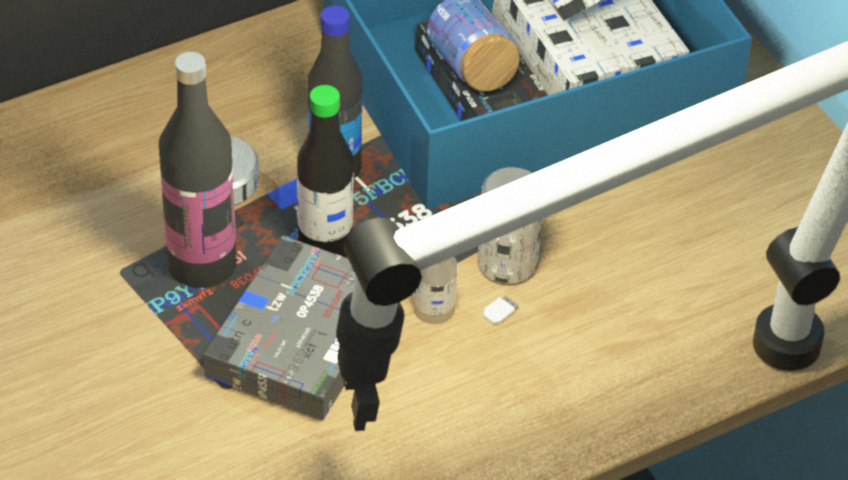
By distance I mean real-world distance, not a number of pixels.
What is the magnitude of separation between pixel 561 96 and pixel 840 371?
42.8 cm

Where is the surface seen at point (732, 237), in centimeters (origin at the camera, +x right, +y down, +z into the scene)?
(34.3, -0.3, 278.4)

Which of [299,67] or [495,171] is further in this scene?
[299,67]

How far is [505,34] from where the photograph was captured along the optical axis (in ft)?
9.234

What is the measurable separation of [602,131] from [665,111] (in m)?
0.081

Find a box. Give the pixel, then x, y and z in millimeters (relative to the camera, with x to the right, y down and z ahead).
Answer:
(286,330), at (-144, 95, 2625)

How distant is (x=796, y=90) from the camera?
2.344 meters

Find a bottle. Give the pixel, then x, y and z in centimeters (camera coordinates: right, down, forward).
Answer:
(436, 293), at (1.3, 5.7, 264.9)

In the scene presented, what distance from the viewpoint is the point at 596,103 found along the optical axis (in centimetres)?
279.4

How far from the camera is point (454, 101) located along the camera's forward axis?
2.887m

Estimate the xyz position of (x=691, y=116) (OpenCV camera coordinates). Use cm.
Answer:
(25.0, -11.5, 233.6)

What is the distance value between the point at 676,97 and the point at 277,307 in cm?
53.9

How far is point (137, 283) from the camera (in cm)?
271.4

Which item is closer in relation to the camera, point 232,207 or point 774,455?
point 232,207

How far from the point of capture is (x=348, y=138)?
109.18 inches

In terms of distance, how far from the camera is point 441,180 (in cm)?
277.4

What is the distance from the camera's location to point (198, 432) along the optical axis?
257.9cm

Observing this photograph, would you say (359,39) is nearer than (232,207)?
No

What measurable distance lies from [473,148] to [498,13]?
283 millimetres
